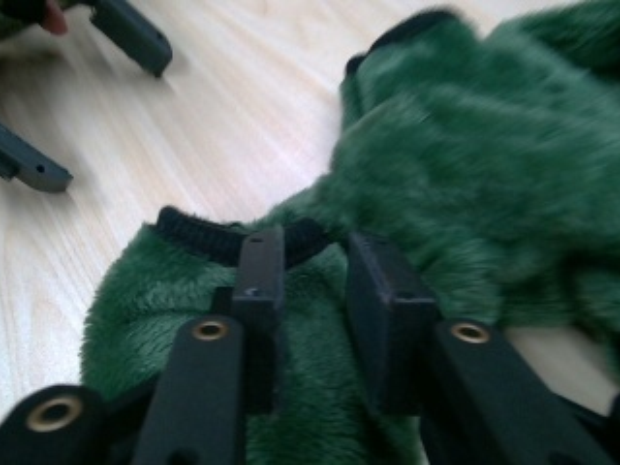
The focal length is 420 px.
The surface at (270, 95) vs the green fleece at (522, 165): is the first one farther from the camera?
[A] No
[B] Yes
[B]
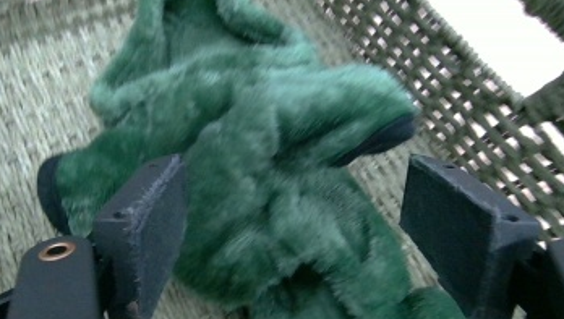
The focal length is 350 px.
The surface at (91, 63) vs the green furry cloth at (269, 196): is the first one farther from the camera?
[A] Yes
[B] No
[A]
